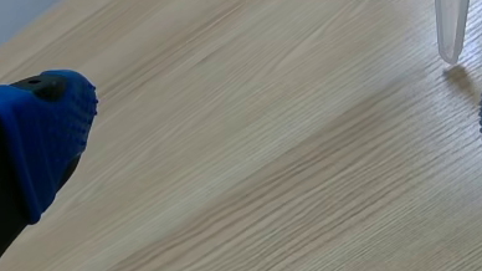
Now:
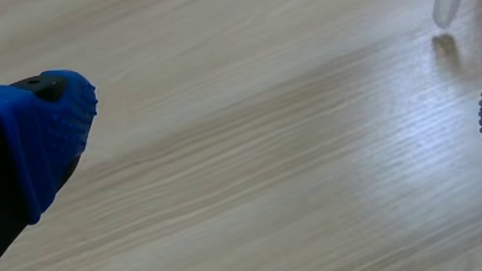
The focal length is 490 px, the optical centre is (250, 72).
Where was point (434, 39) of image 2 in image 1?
[445, 74]
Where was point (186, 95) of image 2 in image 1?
[209, 167]
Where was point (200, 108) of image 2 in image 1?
[224, 180]
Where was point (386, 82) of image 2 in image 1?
[402, 130]
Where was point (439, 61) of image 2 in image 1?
[452, 99]
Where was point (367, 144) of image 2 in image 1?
[390, 203]
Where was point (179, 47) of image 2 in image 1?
[195, 116]
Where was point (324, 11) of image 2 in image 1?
[330, 57]
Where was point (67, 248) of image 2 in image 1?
out of view
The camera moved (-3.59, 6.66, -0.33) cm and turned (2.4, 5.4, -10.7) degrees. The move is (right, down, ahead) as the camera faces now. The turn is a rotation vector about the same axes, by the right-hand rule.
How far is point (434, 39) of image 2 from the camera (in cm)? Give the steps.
Match in image 1: (445, 74)
Lens distortion: small
Without the rotation = (445, 74) rotated by (-2.4, -5.4, 10.7) degrees = (388, 125)
Parallax in y = 125 - 39 = 86 px
Pixels from centre = 125 - 72 = 53 px
Depth = (focal length × move down - pixels from centre × move ahead) / parallax = (490 × 6.66 - 53 × (-0.33)) / 86 = (3263.4 - (-17.49)) / 86 = 3280.89 / 86 = 38.1 cm
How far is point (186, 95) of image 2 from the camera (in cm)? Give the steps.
Match in image 1: (209, 167)
Lens distortion: small
Without the rotation = (209, 167) rotated by (-2.4, -5.4, 10.7) degrees = (142, 176)
Parallax in y = 176 - 95 = 81 px
Pixels from centre = 176 - 72 = 104 px
Depth = (focal length × move down - pixels from centre × move ahead) / parallax = (490 × 6.66 - 104 × (-0.33)) / 81 = (3263.4 - (-34.32)) / 81 = 3297.72 / 81 = 40.7 cm
